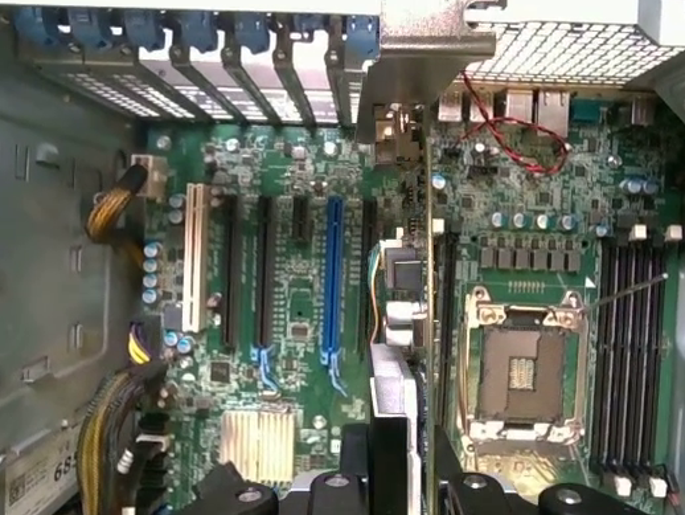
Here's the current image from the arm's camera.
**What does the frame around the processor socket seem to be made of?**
Shiny metal

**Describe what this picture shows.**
A gripper is holding a circuit card above a green motherboard inside an open computer, with card slots, cables and an uncovered processor socket in view.

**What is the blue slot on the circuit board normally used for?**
It is used to plug an expansion card into the computer.

**Am I right that the spot at pixel (310,201) is closer to the camera than the spot at pixel (304,8), or not? (yes/no)**
No.

**I'd like the distance from the camera to the gpu @ (397,403). No need to be exact.**
Approx. 13 cm.

